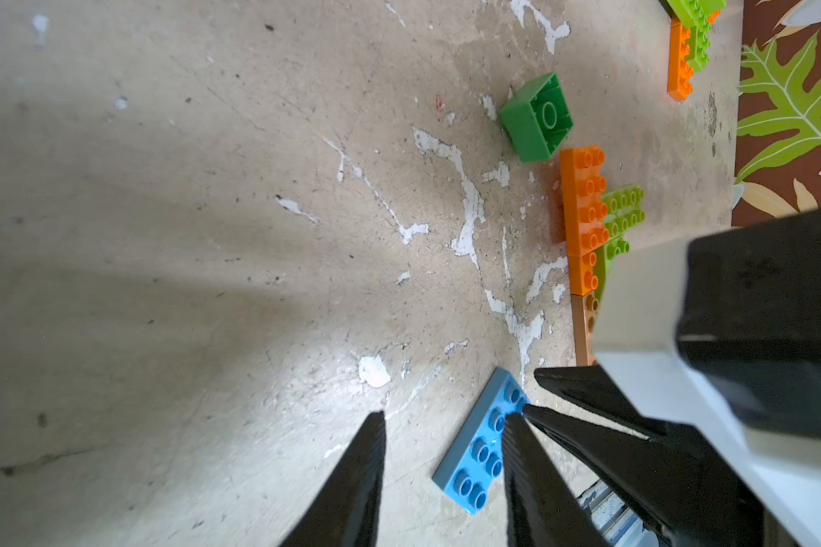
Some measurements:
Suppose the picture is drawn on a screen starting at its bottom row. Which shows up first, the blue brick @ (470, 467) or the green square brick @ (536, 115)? The blue brick.
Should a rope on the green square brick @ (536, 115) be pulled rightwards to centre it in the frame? No.
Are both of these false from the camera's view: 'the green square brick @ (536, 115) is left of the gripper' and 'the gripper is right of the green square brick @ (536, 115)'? Yes.
